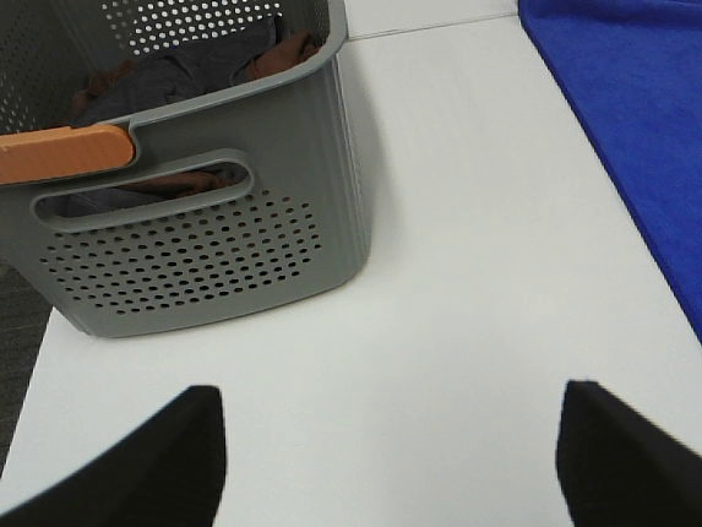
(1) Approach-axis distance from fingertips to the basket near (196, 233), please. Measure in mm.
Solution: 259 millimeters
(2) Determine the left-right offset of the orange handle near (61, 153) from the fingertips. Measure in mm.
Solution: left: 159 millimeters
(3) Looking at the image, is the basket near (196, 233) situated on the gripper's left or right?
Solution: left
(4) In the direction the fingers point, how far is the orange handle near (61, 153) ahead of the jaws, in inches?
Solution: 7.9 inches
